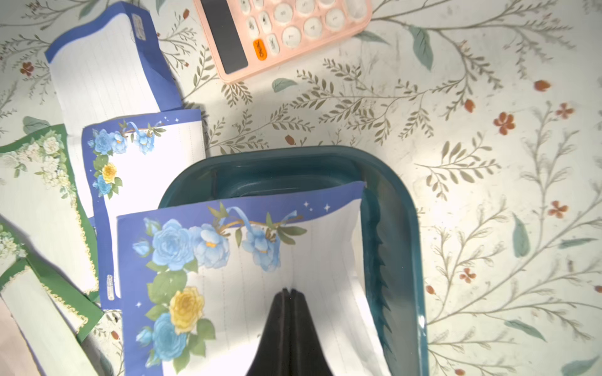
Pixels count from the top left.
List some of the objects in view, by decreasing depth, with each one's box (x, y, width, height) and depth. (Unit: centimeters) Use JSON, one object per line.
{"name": "green floral paper sheet", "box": [0, 223, 103, 119], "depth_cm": 20.9}
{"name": "pink calculator", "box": [195, 0, 177, 83], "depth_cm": 18.1}

